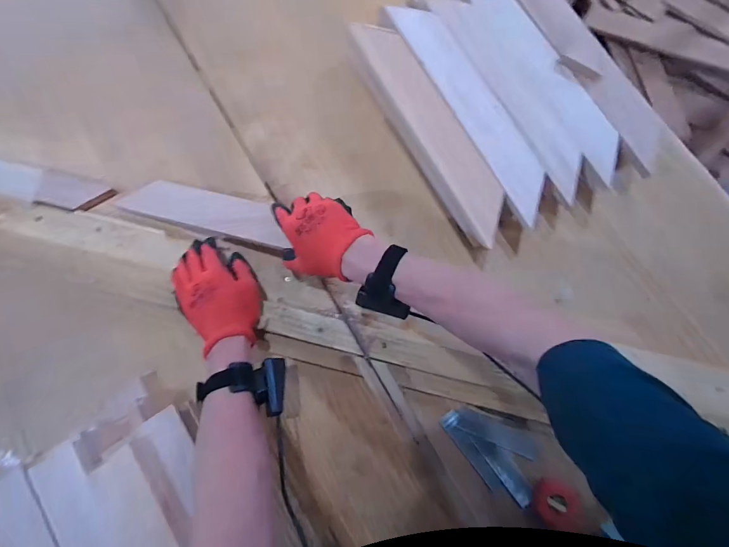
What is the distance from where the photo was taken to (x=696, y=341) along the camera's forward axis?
20.43 inches

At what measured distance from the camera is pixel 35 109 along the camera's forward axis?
0.624 m

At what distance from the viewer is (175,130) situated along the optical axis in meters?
0.593

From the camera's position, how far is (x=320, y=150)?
588mm

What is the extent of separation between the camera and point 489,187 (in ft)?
1.565

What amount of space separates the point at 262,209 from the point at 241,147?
0.526 feet

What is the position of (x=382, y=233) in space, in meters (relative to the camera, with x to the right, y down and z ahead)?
(0.029, -0.063, 0.552)

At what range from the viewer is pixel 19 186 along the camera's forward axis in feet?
1.882

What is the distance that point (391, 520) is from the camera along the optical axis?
19.44 inches

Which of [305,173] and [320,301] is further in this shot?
[305,173]

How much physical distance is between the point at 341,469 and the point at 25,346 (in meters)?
0.500

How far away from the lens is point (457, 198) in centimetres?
47.8

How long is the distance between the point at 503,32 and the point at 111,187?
2.207ft

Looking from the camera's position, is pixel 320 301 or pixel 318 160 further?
pixel 318 160

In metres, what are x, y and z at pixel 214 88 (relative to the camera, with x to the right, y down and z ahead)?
(-0.263, -0.325, 0.619)

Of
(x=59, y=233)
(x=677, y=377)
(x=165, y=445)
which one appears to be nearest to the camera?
(x=165, y=445)

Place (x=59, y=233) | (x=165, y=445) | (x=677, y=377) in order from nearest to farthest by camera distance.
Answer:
(x=165, y=445) < (x=677, y=377) < (x=59, y=233)

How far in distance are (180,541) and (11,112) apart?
75.7 centimetres

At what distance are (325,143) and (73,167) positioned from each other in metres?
0.432

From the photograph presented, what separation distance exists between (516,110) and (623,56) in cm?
137.2

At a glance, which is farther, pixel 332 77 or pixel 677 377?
pixel 332 77

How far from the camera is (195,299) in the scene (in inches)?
18.18

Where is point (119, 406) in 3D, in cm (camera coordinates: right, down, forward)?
(-35.9, 19.5, 51.7)
